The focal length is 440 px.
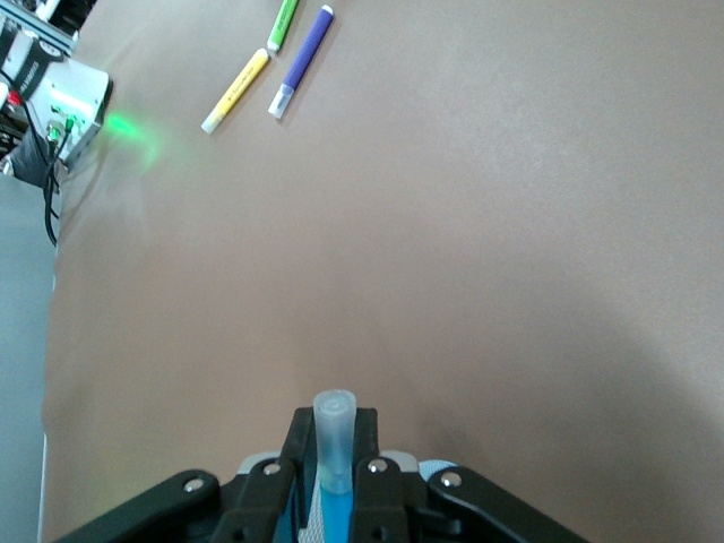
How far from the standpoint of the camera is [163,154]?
2.232 feet

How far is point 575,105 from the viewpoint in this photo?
0.279 m

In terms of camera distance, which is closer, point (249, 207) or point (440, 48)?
point (440, 48)

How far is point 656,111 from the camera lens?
0.812ft

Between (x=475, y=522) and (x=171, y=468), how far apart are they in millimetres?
429

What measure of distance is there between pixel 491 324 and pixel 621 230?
0.296 ft

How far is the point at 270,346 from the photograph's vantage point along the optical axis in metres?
0.395

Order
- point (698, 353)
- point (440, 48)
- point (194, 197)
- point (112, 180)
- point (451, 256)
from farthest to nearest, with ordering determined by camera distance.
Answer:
1. point (112, 180)
2. point (194, 197)
3. point (440, 48)
4. point (451, 256)
5. point (698, 353)

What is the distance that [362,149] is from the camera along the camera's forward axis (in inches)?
15.46

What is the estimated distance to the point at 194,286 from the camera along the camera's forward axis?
508 mm

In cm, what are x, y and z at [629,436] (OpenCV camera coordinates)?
(13.0, 8.0, 21.3)

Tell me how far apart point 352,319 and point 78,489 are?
0.464m

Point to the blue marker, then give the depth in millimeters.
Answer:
[335,447], 152 millimeters

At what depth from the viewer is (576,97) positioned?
280mm

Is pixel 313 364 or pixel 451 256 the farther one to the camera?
pixel 313 364

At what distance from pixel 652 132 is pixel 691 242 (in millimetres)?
69

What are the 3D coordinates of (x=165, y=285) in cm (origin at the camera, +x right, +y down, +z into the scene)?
(-25.2, 1.6, 55.2)

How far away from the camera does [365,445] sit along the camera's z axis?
0.432ft
